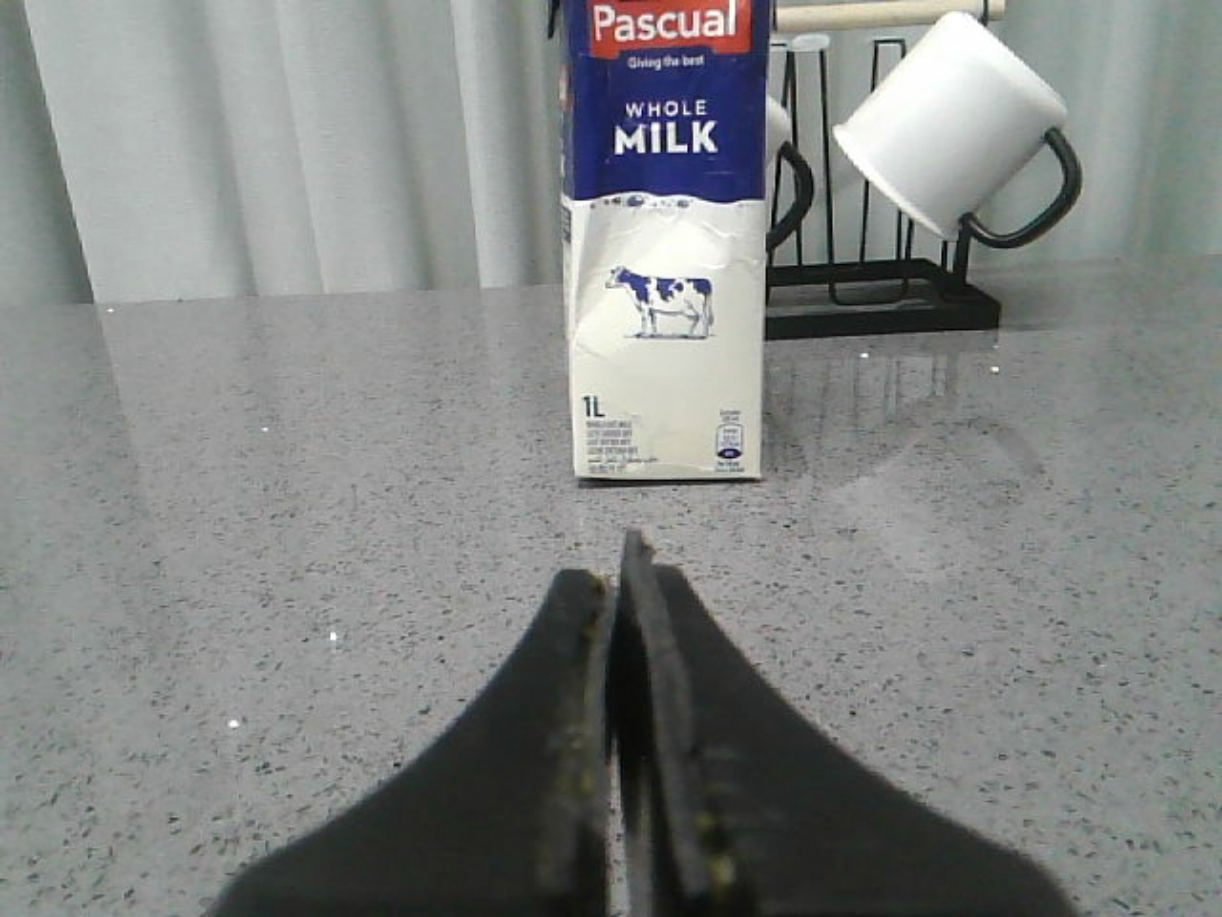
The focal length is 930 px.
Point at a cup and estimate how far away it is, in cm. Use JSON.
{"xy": [957, 119], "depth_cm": 48.3}
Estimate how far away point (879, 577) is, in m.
0.306
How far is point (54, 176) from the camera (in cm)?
68.2
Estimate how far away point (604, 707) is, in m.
0.090
